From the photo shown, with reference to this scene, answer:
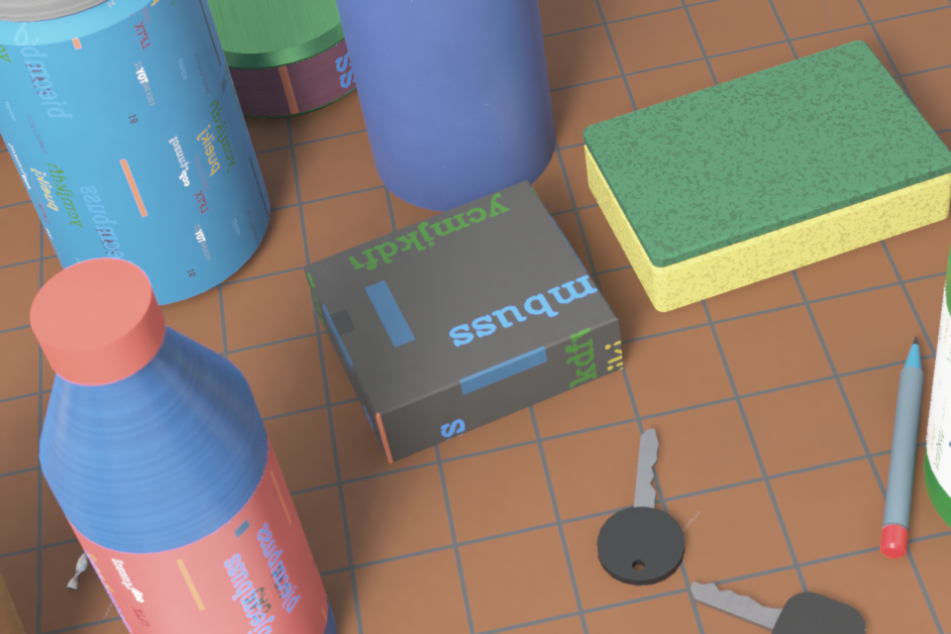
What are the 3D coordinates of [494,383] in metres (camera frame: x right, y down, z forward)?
(0.006, 0.022, 0.563)

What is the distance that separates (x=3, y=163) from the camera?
0.698 meters

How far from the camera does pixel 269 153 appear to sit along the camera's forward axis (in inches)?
26.83

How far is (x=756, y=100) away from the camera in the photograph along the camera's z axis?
0.621 m

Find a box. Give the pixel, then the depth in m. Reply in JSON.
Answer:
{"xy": [464, 319], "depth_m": 0.573}

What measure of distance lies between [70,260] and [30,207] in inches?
2.74

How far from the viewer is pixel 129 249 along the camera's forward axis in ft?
1.977

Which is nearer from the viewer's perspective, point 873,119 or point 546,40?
point 873,119

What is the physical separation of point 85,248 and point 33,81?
8.1cm

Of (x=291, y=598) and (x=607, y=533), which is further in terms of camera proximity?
(x=607, y=533)

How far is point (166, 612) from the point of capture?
0.462 metres

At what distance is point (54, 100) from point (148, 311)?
0.555 ft

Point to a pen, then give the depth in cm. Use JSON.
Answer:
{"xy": [902, 457], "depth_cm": 53.7}

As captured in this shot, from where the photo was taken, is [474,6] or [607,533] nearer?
[607,533]

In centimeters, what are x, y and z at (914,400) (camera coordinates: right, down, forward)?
(14.4, 2.7, 55.1)

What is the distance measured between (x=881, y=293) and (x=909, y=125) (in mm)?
62

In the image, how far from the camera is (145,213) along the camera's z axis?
591 millimetres

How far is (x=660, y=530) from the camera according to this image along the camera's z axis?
0.536m

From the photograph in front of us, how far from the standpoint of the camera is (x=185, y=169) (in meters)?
0.587
